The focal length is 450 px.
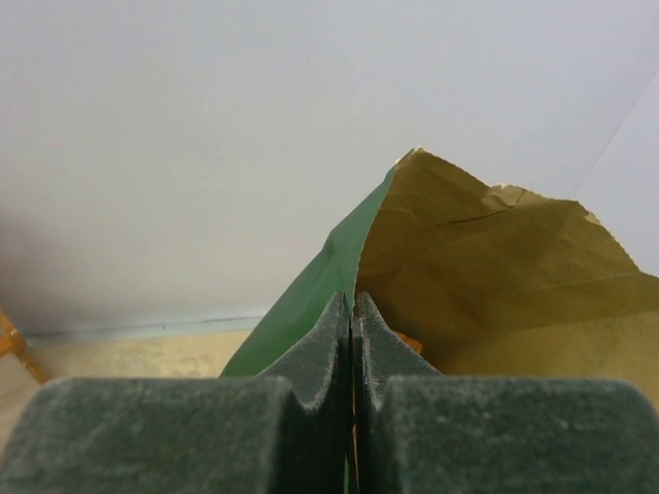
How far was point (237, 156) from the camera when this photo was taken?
0.496m

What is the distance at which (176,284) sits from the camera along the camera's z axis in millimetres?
642

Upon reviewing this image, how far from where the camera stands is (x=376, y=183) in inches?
22.24

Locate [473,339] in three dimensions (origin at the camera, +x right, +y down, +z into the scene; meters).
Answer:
(0.073, 0.047, 0.222)

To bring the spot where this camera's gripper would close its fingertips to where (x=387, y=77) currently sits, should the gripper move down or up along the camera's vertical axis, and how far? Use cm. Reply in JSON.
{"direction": "up", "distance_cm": 19.1}

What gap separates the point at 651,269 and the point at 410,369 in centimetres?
59.4

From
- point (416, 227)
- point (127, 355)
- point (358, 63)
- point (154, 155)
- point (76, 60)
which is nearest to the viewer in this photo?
point (416, 227)

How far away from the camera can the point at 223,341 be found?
0.695m

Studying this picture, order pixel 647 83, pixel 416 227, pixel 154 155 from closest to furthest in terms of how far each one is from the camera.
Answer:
pixel 416 227
pixel 154 155
pixel 647 83

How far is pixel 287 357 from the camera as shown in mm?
91

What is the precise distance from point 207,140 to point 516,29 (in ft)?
1.100

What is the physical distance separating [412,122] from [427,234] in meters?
0.340

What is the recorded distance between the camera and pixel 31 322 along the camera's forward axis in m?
0.651

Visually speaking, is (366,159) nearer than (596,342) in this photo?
No

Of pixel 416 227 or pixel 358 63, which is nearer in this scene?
pixel 416 227

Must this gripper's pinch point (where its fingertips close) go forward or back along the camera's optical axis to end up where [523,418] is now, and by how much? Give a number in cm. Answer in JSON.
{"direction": "back", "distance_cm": 11.7}

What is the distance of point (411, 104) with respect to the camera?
19.04 inches

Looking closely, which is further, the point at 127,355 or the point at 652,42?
the point at 127,355

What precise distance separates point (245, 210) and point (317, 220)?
9.7cm

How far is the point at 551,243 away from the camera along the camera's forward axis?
0.185 m

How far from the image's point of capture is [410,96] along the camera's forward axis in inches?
18.74

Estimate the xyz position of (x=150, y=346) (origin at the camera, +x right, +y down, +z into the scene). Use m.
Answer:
(-0.264, 0.147, 0.671)

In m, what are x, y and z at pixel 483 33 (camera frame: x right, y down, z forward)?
(0.154, -0.214, 0.436)

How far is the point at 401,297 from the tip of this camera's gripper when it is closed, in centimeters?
7.6

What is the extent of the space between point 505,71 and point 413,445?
0.521 m

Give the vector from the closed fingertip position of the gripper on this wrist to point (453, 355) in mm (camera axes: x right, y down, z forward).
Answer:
(57, 38, 76)

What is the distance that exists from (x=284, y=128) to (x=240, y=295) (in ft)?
1.003
